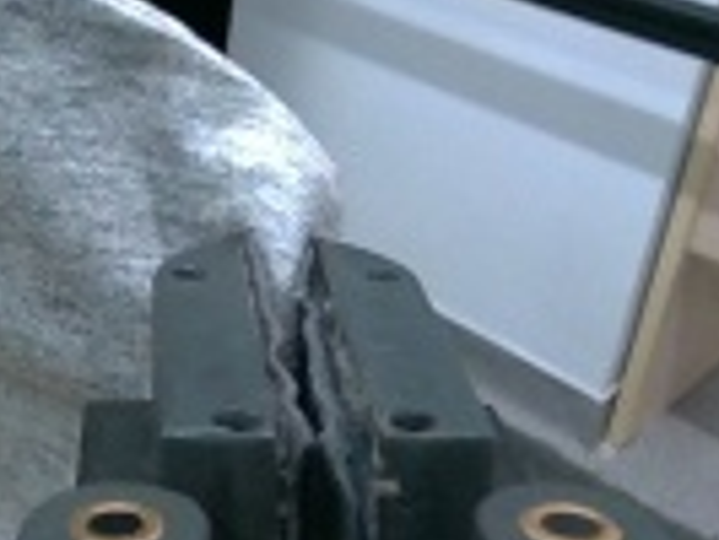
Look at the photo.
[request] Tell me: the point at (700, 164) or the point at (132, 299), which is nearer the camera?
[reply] Of the point at (700, 164) and the point at (132, 299), the shallower in depth is the point at (132, 299).
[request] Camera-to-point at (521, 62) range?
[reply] Relative to the camera, the point at (521, 62) sits at a depth of 1.56m.
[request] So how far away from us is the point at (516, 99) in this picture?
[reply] The photo places the point at (516, 99) at a depth of 1.58m.
